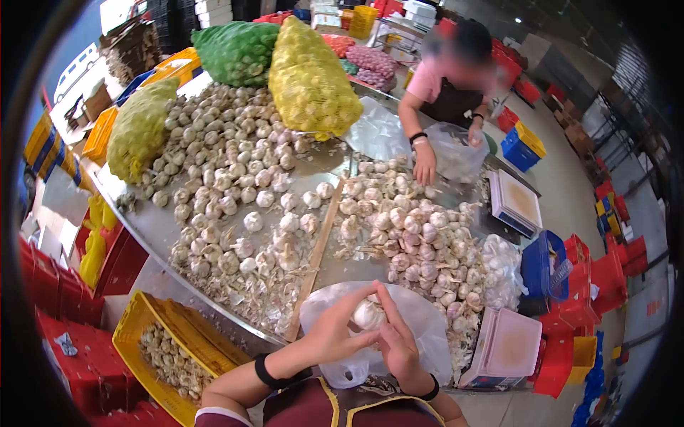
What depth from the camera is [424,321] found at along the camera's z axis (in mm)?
500

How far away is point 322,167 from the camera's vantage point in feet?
2.651

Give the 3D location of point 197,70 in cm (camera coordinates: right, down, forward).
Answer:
(-158.2, -150.8, 145.6)

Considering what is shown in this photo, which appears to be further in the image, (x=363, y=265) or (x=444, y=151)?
(x=444, y=151)

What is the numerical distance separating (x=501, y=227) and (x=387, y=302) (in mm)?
907

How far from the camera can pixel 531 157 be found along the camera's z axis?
221.0 cm

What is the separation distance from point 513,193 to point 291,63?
115.9 centimetres

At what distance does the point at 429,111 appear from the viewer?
90.9cm

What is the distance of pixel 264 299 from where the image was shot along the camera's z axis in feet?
1.806

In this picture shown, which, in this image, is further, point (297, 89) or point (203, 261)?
point (297, 89)

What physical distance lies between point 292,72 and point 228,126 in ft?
1.132

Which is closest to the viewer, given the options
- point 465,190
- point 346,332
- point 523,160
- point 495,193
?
point 346,332

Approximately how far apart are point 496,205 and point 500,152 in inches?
91.29

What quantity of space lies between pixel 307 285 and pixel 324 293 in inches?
2.76

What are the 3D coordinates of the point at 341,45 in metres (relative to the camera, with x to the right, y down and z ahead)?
(-0.102, -2.045, 2.036)

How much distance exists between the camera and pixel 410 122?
828 millimetres

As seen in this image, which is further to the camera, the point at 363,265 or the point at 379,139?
the point at 379,139

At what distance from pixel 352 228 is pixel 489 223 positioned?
0.674 m

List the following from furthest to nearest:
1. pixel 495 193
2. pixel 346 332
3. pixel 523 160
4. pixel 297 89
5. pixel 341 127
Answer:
1. pixel 523 160
2. pixel 495 193
3. pixel 341 127
4. pixel 297 89
5. pixel 346 332

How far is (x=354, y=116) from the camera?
75.6 cm

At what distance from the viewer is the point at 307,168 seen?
2.605ft

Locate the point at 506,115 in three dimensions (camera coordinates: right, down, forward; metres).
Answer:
(2.694, -1.730, 2.745)

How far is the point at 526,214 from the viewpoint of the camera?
80.6 cm
